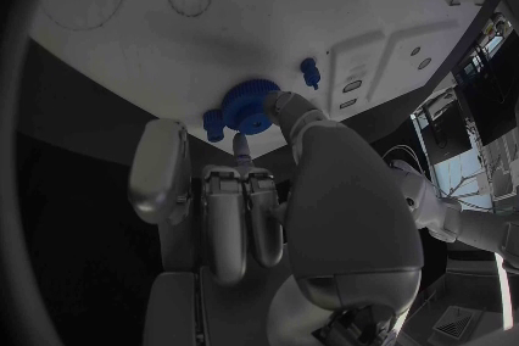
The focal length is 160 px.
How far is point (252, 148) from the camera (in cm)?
25.7
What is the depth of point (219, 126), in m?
0.145
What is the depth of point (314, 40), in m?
0.114
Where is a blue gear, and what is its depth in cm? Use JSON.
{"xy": [244, 111], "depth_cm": 14.0}
